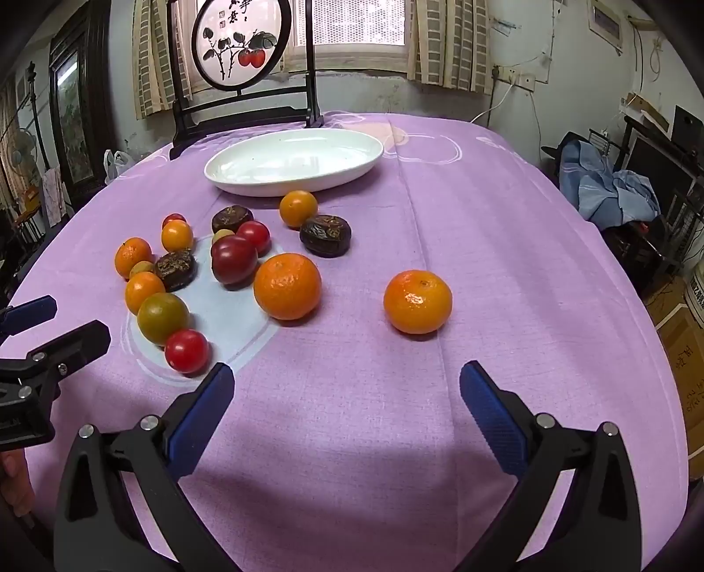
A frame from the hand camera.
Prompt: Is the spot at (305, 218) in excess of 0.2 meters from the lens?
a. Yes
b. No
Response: a.

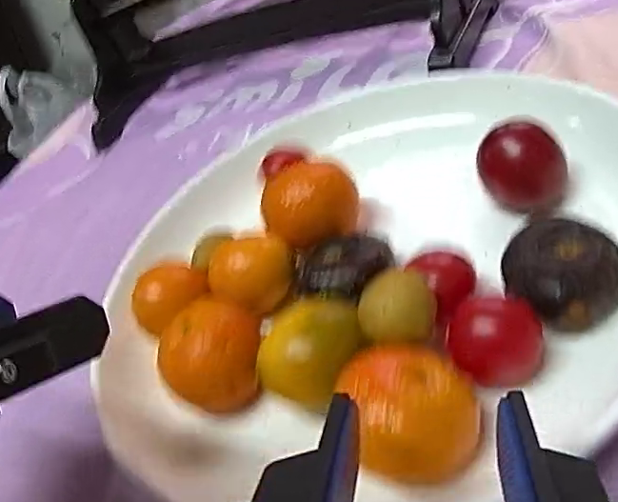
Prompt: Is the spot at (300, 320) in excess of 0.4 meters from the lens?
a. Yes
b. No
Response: b.

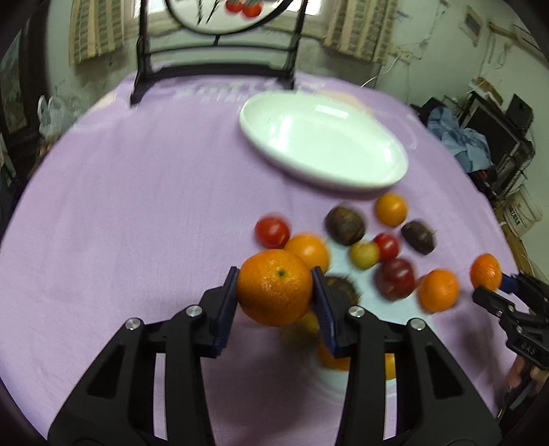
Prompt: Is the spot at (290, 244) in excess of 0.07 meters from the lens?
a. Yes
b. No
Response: a.

